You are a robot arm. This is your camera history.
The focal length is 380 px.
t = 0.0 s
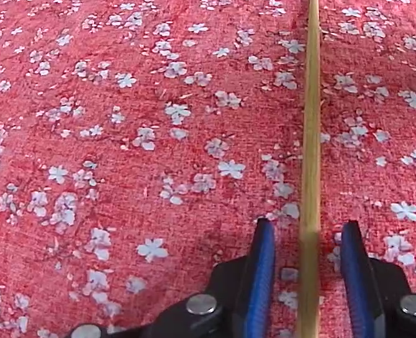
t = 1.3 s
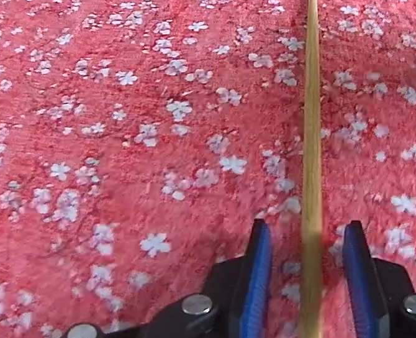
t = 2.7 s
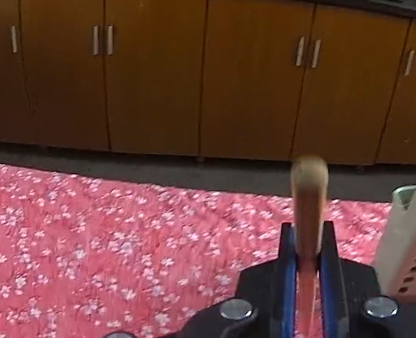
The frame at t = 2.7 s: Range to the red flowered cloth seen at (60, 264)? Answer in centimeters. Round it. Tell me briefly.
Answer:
I'd estimate 35 centimetres.
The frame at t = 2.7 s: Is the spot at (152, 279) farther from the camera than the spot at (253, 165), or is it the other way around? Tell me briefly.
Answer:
the spot at (253, 165)
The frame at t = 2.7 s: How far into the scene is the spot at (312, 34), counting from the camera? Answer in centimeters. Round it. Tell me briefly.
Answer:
About 125 centimetres.
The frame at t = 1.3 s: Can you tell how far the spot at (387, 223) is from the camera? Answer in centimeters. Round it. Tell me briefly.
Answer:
Around 12 centimetres.
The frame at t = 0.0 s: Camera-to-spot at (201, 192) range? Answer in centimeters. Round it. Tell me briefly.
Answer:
Close to 14 centimetres.
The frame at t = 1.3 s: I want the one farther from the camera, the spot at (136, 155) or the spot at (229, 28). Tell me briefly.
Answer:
That would be the spot at (229, 28).
